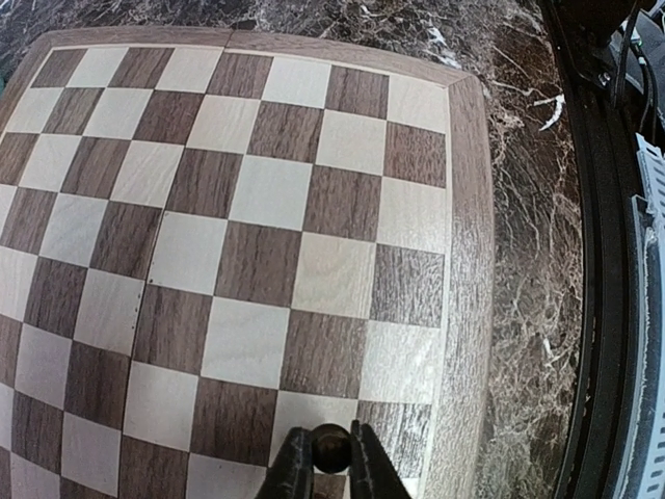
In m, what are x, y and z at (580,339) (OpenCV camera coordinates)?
(0.147, 0.051, 0.164)

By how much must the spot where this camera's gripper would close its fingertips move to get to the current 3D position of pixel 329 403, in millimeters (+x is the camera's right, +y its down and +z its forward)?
(0, 2, 31)

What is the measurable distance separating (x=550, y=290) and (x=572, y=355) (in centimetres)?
4.0

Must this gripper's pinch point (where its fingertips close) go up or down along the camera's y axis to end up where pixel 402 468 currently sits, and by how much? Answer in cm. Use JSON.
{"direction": "down", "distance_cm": 3.0}

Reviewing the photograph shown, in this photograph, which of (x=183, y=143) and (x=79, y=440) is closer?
(x=79, y=440)

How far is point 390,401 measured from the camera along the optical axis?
0.125 meters

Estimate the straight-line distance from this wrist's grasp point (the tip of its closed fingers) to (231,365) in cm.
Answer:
4.9

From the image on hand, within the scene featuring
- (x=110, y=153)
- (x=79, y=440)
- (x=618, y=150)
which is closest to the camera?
(x=79, y=440)

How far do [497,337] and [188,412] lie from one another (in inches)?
5.69

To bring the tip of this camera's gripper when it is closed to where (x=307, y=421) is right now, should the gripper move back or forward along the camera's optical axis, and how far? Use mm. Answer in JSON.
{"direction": "forward", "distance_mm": 28}

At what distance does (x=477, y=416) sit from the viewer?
126mm

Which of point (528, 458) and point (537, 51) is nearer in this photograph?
point (528, 458)

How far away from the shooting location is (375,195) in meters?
0.147

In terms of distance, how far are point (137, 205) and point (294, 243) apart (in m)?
0.069

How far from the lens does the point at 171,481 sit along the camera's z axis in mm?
108

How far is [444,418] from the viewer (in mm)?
125

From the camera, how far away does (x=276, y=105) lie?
155 mm

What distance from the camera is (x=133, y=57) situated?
0.512 feet

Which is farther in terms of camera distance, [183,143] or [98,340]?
[183,143]

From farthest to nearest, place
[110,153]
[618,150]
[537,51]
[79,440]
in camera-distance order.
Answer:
[537,51] → [618,150] → [110,153] → [79,440]

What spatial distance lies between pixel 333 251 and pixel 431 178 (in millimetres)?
57

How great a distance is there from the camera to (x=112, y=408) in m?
0.113

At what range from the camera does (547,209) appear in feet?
0.603

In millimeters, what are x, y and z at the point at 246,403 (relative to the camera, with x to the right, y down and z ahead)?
(-28, 56, 120)

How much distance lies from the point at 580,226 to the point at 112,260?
0.253m

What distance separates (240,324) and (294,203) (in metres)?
0.052

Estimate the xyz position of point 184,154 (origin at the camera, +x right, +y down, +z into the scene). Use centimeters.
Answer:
(-6.1, -4.2, 14.4)
